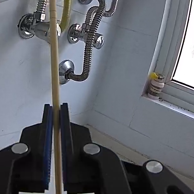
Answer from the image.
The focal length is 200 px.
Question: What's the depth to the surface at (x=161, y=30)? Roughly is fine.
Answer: The depth is 57 cm.

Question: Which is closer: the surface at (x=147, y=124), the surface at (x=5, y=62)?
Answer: The surface at (x=5, y=62) is nearer the lens.

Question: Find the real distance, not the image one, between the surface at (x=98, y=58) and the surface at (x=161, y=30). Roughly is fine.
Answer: That's roughly 22 cm.

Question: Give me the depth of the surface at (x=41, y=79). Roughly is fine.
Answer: Roughly 43 cm.

